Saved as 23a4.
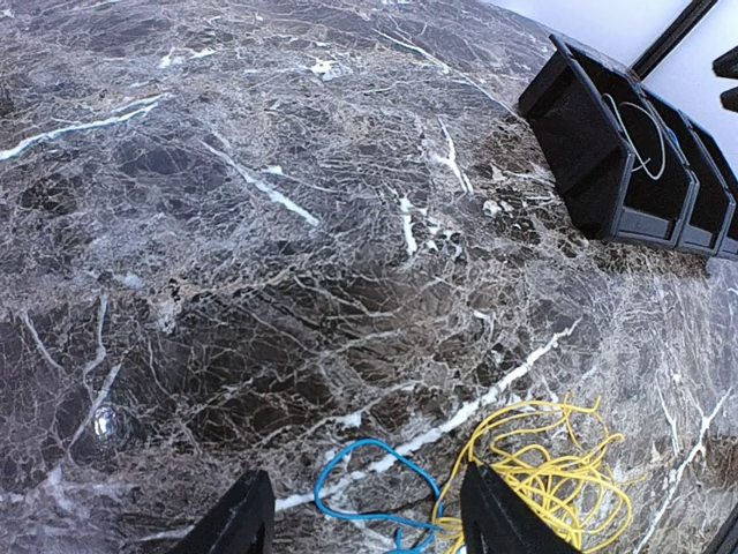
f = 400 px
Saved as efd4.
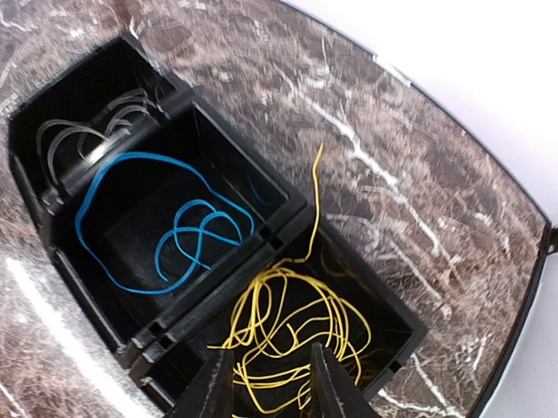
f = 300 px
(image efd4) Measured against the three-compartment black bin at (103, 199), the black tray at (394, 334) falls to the right in the image.
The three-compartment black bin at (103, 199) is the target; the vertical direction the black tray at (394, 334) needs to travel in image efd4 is up.
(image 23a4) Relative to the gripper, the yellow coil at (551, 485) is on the right.
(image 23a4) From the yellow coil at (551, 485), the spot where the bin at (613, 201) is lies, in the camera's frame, 7 centimetres right, 17 centimetres up and 5 centimetres forward.
